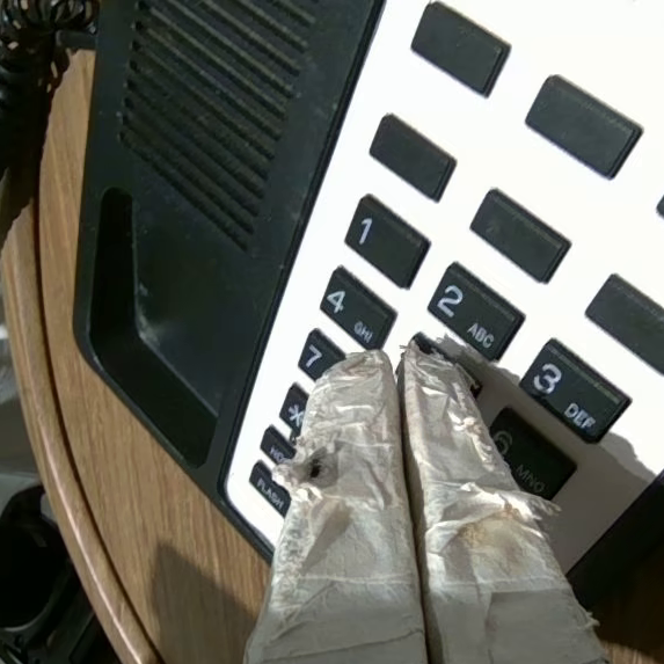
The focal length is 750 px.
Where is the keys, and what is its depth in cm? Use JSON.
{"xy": [478, 312], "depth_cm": 11.7}
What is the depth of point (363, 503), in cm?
9.0
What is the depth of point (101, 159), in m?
0.178
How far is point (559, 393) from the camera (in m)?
0.113
